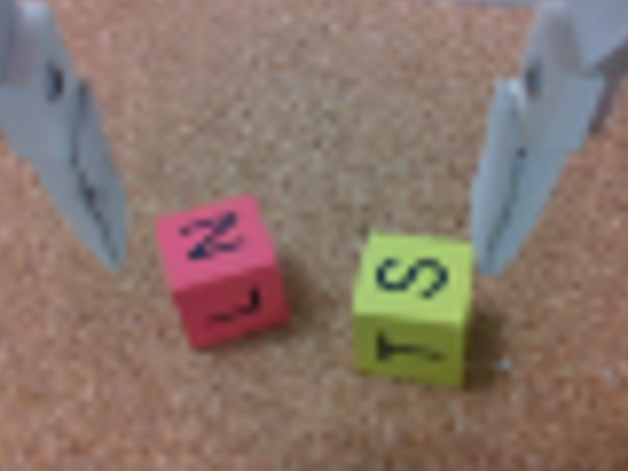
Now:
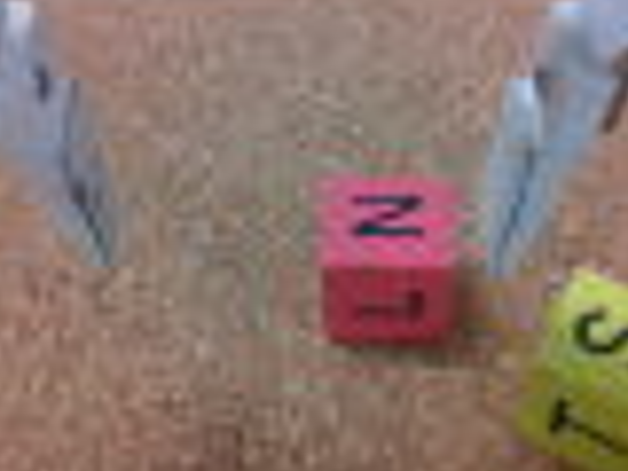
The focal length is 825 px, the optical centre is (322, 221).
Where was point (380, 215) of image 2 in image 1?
[205, 233]
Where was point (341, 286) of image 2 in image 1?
[190, 299]
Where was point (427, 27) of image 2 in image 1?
[198, 61]
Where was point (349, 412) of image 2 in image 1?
[225, 397]
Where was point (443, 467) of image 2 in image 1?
[310, 414]
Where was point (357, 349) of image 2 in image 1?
[217, 346]
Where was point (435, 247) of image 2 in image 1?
[256, 245]
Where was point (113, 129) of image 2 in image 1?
out of view
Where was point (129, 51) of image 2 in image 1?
out of view
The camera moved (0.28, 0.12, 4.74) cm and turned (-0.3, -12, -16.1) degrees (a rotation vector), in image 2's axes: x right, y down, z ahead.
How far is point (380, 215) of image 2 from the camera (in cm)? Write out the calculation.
Same point in image 1: (205, 233)
Lens distortion: small
Without the rotation = (205, 233) rotated by (0.3, 12, 16.1) degrees = (378, 220)
Parallax in y = 220 − 215 = 5 px, too small to triangulate
Depth ≈ 22.5 cm
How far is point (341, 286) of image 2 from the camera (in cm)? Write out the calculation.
Same point in image 1: (190, 299)
Lens distortion: small
Without the rotation = (190, 299) rotated by (0.3, 12, 16.1) degrees = (346, 279)
Parallax in y = 279 − 286 = -7 px, too small to triangulate
Depth ≈ 22.1 cm
